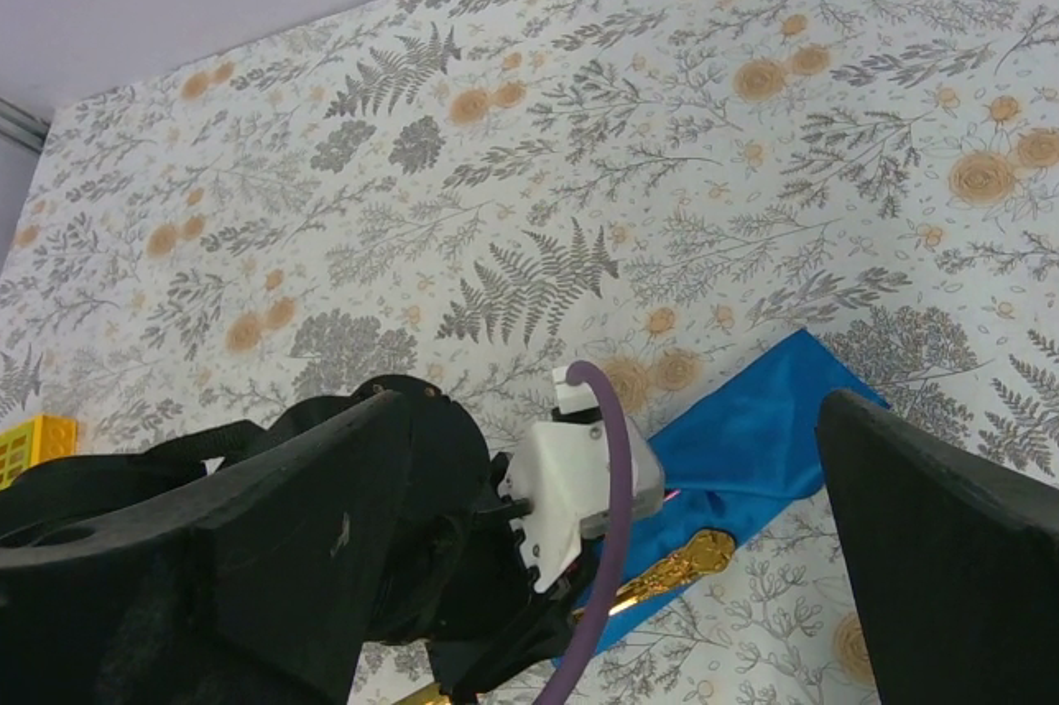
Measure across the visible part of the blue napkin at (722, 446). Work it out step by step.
Actual size ≈ 8.4 cm
Opposite edges: (692, 406), (774, 516)
Size in the image = √((774 − 692)² + (516 − 406)²) = 137 px
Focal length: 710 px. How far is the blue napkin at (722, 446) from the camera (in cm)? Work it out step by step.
Depth = focal length × actual size ÷ size in the image = 710 × 8.4 ÷ 137 = 43.5 cm
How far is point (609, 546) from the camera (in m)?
0.295
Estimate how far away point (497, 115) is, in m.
0.631
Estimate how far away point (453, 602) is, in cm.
30.0
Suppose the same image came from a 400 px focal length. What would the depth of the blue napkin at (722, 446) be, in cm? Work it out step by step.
Depth = focal length × actual size ÷ size in the image = 400 × 8.4 ÷ 137 = 24.5 cm
